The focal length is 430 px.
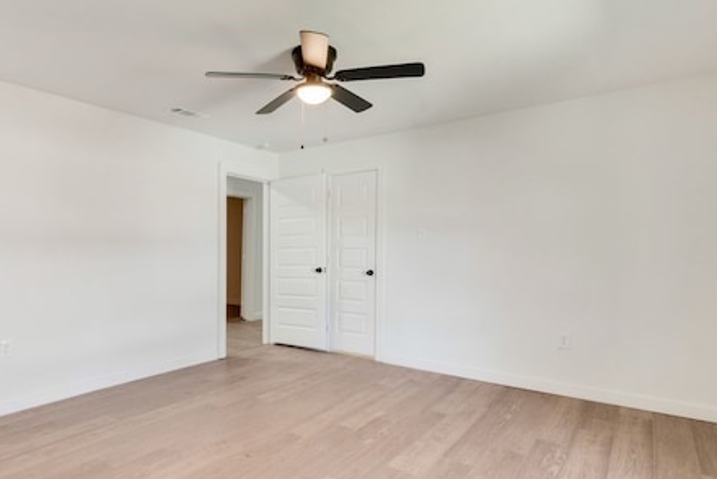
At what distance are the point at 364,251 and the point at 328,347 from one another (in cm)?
125

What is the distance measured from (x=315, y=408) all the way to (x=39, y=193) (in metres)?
2.81

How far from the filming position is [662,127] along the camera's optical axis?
3670 millimetres

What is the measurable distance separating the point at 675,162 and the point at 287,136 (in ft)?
11.2

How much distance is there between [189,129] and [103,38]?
76.4 inches

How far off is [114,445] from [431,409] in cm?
229

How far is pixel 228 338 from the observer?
5.89 meters

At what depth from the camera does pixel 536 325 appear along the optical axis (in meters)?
4.08

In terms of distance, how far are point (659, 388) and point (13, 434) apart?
472cm

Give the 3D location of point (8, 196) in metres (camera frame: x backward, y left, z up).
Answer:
(-3.03, 2.70, 0.33)

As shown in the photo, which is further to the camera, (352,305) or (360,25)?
(352,305)

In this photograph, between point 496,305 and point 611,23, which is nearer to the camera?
point 611,23

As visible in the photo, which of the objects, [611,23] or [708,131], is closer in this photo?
[611,23]

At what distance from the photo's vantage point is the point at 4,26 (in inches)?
90.3

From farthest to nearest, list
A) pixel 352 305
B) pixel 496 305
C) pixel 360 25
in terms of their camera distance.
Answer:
pixel 352 305
pixel 496 305
pixel 360 25

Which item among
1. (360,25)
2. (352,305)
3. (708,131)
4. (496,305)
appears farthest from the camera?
(352,305)

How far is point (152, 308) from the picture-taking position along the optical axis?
4.08m

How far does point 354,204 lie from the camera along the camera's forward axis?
5.11m

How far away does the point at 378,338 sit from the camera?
192 inches

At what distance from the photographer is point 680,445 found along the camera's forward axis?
9.91ft

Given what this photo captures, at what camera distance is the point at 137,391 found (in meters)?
3.57

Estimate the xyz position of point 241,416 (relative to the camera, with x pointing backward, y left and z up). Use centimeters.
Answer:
(-313, 89, -132)

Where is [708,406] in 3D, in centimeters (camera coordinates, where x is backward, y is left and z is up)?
(-346, -248, -121)
